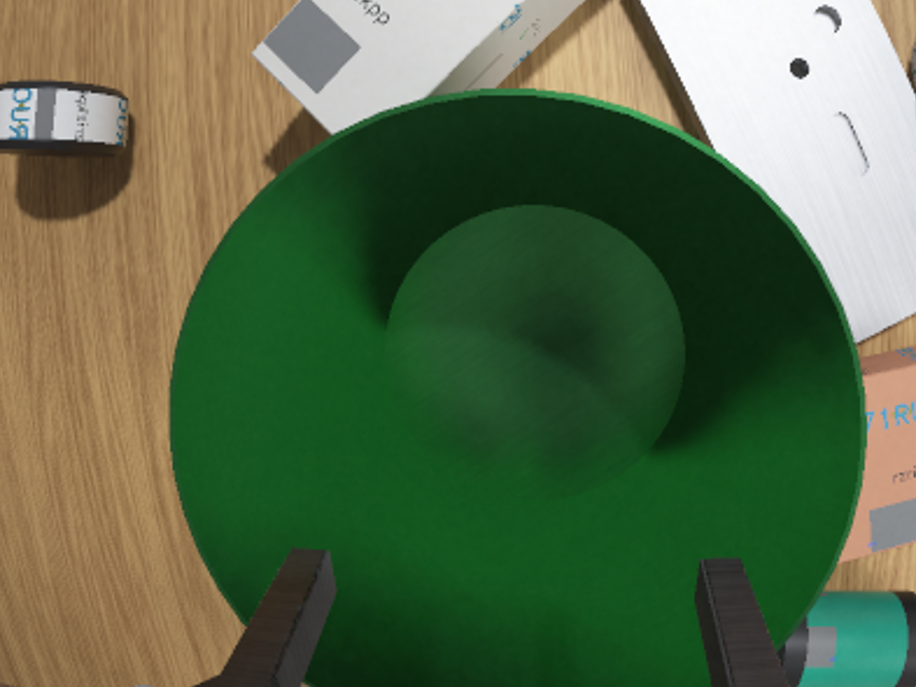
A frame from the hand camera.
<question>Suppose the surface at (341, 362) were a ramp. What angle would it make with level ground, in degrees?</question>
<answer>76°</answer>
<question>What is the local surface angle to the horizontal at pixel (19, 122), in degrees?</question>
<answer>12°</answer>
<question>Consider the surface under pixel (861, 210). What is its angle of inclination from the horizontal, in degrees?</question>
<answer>0°</answer>
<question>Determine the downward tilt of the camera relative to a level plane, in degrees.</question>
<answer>77°</answer>
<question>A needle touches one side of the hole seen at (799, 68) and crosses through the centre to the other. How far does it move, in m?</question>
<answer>0.01 m</answer>
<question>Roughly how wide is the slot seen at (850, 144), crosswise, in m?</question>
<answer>0.01 m</answer>
